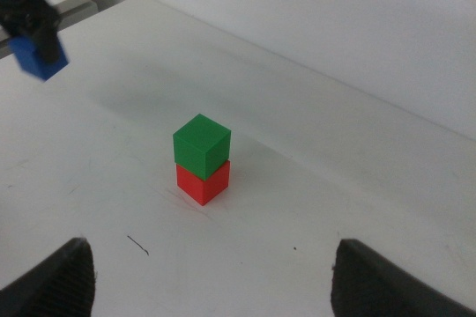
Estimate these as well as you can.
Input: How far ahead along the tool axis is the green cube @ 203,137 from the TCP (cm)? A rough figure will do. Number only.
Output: 34
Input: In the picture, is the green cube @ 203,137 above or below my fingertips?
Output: above
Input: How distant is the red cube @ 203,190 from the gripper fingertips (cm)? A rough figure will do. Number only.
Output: 38
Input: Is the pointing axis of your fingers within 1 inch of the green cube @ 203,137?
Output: no
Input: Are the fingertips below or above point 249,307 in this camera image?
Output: above
